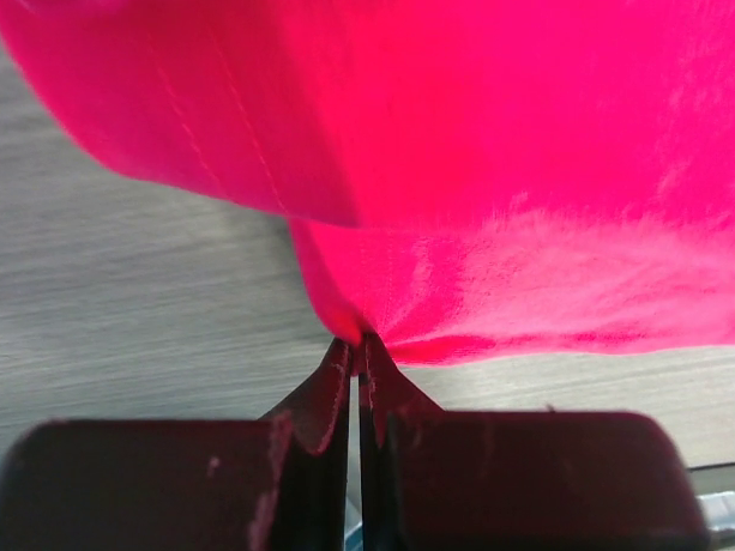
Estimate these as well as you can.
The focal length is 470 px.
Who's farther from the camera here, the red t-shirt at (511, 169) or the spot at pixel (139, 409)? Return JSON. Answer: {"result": "spot at pixel (139, 409)"}
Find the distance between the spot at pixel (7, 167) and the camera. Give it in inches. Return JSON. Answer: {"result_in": 3.4}
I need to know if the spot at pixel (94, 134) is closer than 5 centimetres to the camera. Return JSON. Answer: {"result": false}
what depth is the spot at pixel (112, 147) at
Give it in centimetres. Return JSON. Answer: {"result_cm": 8.4}
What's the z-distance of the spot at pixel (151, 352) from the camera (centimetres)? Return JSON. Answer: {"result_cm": 14.7}
